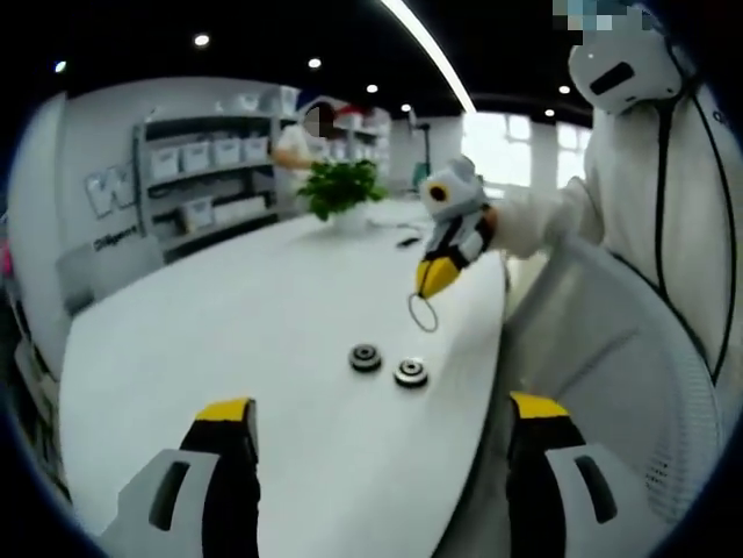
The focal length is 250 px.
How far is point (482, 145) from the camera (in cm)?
413.8
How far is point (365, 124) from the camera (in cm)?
361.9
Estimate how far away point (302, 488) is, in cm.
16.0
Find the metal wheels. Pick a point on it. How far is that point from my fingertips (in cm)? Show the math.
Where the fingertips would meet: at (383, 400), depth ≈ 11.6 cm
Metal wheels: at (366, 358), depth ≈ 30.5 cm
Forward = object depth − fingertip depth = 30.5 − 11.6 = 18.9 cm
Right of the fingertips ≈ -1.7 cm
Down from the fingertips ≈ 3.5 cm
Straight-line distance = √(forward² + right² + down²) = √(18.9² + (-1.7)² + 3.5²) = 19.3 cm
